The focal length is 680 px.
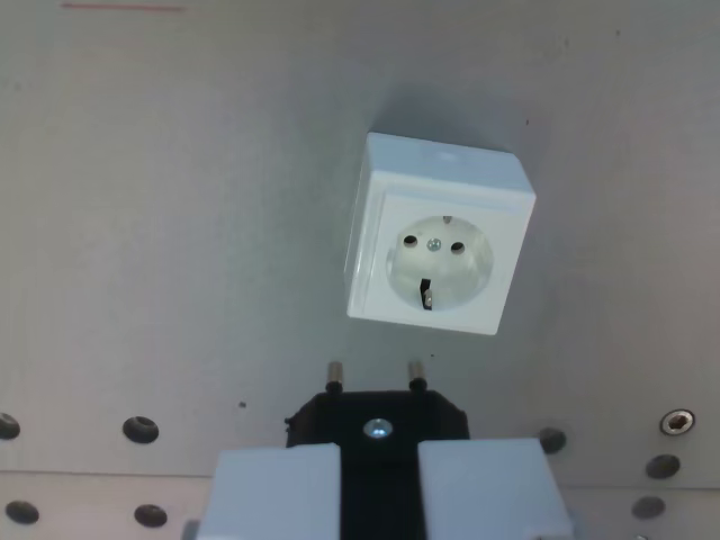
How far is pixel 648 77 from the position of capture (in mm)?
265

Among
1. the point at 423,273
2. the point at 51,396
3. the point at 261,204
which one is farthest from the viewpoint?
the point at 51,396

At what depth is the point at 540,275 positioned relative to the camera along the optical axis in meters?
0.30

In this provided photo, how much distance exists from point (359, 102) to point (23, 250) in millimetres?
157

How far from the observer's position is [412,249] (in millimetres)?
255

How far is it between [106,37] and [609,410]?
0.28 metres

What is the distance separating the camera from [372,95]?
0.27 meters

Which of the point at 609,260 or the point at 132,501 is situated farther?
the point at 132,501

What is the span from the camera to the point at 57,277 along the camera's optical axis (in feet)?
0.98

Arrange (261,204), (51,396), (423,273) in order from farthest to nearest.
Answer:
1. (51,396)
2. (261,204)
3. (423,273)

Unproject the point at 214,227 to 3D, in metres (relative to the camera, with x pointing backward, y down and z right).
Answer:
(-0.292, -0.020, -0.064)

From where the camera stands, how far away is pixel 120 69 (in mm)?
261

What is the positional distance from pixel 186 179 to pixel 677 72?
7.82 inches

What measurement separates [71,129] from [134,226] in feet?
0.15

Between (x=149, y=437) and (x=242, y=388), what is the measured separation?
5.5 centimetres

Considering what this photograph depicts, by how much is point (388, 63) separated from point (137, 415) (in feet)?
0.67

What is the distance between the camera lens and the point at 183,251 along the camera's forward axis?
0.30 meters

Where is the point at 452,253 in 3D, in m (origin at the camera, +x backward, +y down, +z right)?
(-0.256, -0.008, 0.034)

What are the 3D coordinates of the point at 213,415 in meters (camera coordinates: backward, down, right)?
(-0.334, 0.069, -0.074)

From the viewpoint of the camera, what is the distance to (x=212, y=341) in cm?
31.6

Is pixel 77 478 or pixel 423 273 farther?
pixel 77 478

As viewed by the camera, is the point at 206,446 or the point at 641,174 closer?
the point at 641,174

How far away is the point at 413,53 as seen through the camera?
0.26m
